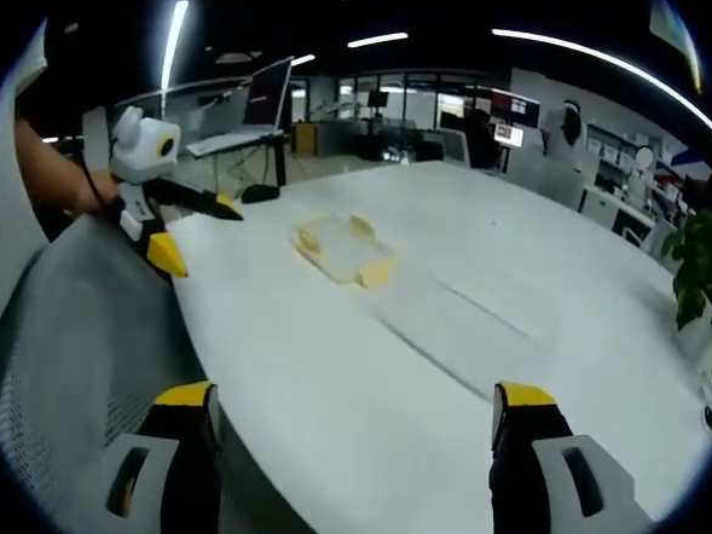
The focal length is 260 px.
relative depth pixel column 281, row 233 wrt pixel column 345, row 471 (cm)	29.3
pixel column 325, row 110 distance to camera (cm)	440.3
depth reading for pixel column 289, row 232 (cm)	43.8
viewer distance to pixel column 441, row 203 (cm)	60.7
farther from lens, pixel column 237, row 79 or pixel column 335, row 314	pixel column 237, row 79
true distance pixel column 325, row 110 to pixel column 237, row 79 (cm)	197.7
